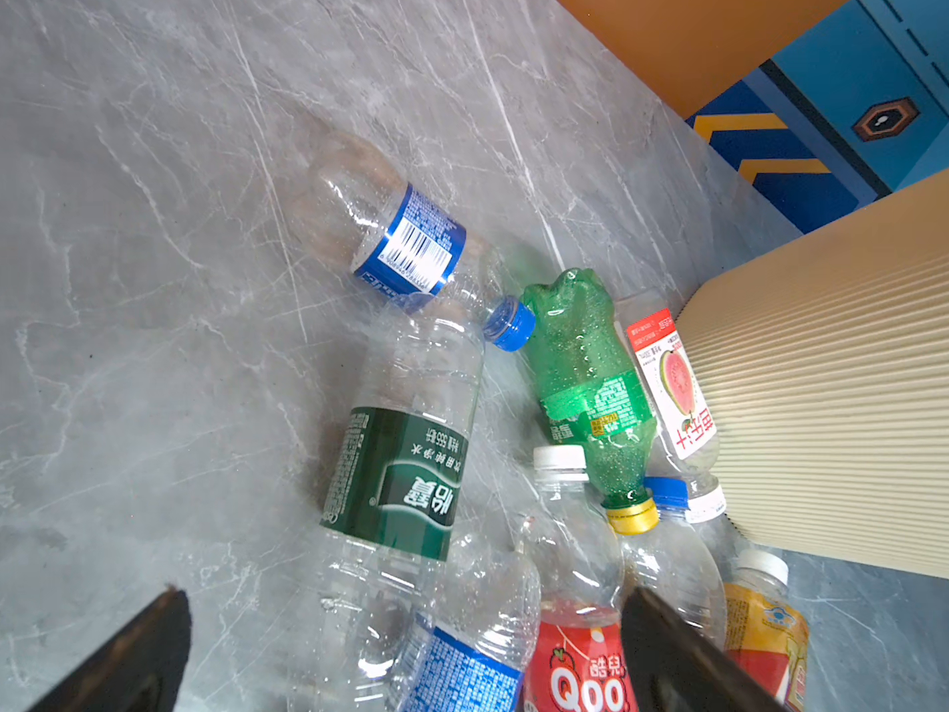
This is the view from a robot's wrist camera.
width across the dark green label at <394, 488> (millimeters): 58
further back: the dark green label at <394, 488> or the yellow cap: yellow cap
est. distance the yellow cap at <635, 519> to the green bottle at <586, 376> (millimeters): 91
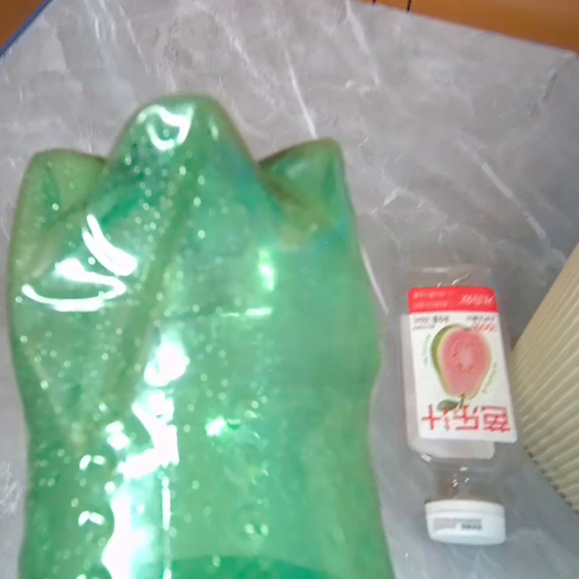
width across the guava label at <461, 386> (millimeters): 53
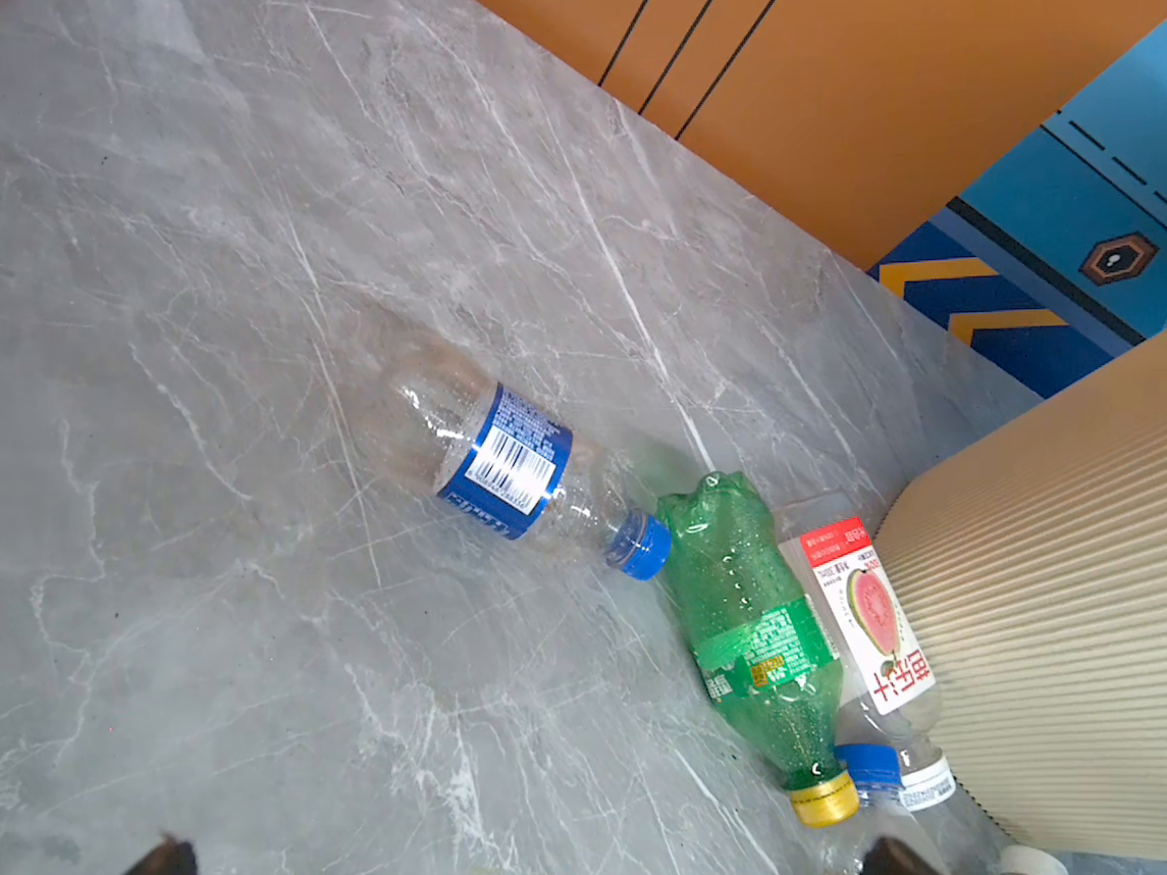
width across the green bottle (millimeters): 58
